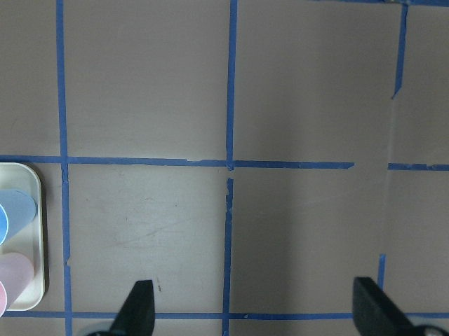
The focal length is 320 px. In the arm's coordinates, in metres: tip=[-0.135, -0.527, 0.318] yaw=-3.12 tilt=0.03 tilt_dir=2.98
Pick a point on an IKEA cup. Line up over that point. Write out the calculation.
IKEA cup: at (17, 206)
Going straight down, the gripper lands at: (228, 183)
Gap right in the image ≈ -0.273 m
Gap up in the image ≈ -0.015 m
Image right, in the arm's axes = (cos(yaw), sin(yaw)) = (cos(-3.12), sin(-3.12)) = (-1.000, -0.022)
Image up, in the arm's axes = (-sin(yaw), cos(yaw)) = (0.022, -1.000)
Move = gap right × image right + gap up × image up = -0.273 × (-1.000, -0.022) + (-0.015) × (0.022, -1.000) = (0.273, 0.021) m
Target = tip + move = (-0.135, -0.527) + (0.273, 0.021) = (0.138, -0.506) m
Distance to move = √(0.273² + 0.021²) = 0.274 m
Already lined up (within 0.02 m)? 0.274 ≥ 0.02, so no
